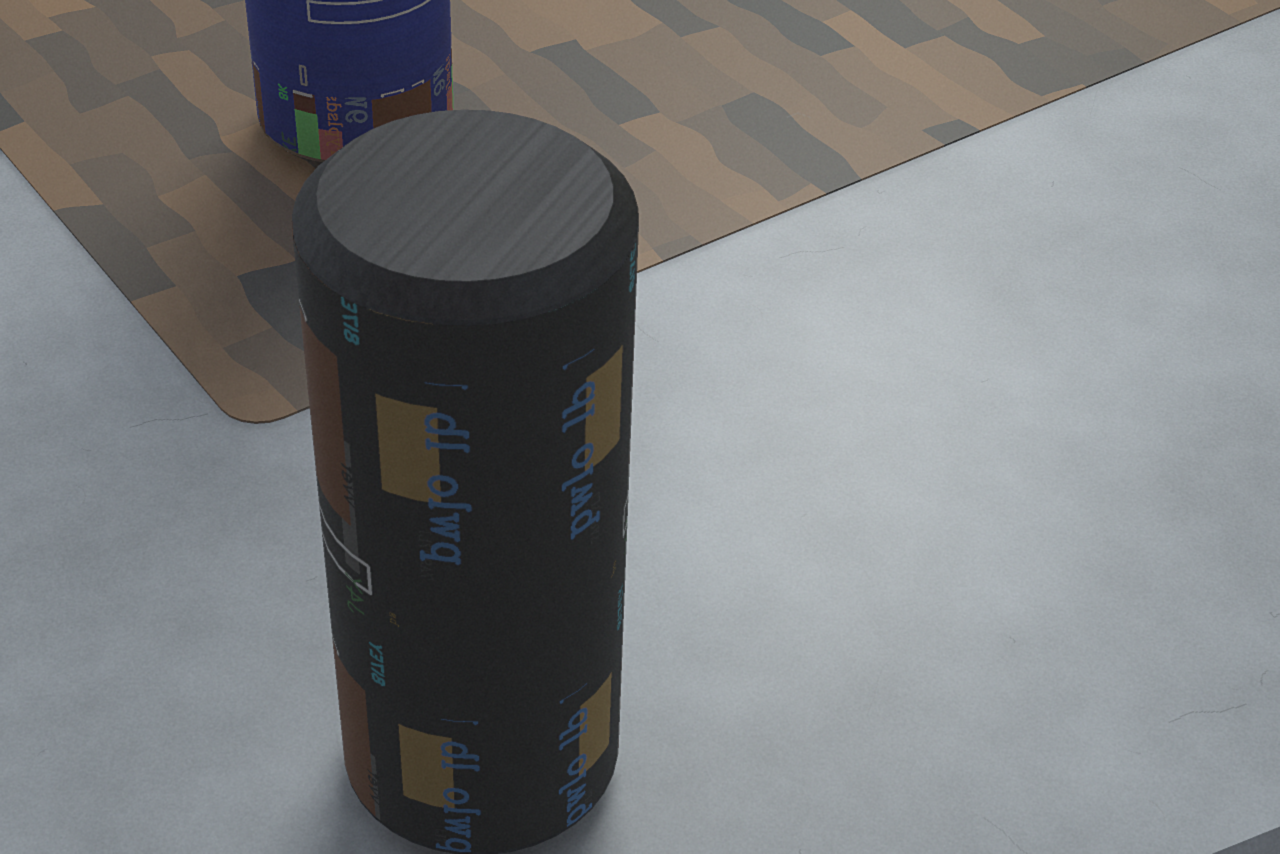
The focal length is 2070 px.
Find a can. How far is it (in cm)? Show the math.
Pixel: (472, 467)
Edges: (317, 481), (628, 481)
Size in pixels = 628 − 317 = 311 px
True size ≈ 5.1 cm
Depth = focal length × true size / size in pixels = 2070 × 5.1 / 311 = 33.9 cm
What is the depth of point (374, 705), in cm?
36.2
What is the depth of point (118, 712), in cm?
40.9
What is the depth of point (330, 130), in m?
0.54
